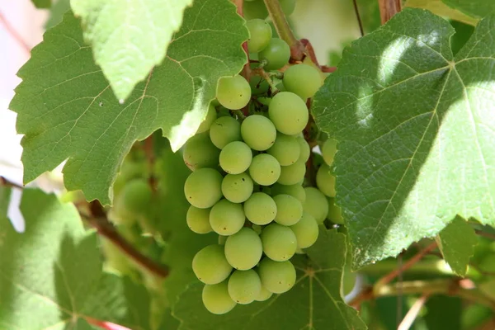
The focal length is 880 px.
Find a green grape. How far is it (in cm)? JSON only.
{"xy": [243, 249], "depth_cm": 34.6}
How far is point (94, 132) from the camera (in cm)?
35.1
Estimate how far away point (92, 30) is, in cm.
28.1
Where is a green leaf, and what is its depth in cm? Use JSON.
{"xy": [458, 245], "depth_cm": 38.6}
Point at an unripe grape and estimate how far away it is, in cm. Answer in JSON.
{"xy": [302, 80], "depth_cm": 35.8}
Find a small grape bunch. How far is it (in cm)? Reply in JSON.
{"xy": [252, 183], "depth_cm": 35.2}
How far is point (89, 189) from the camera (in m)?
0.351
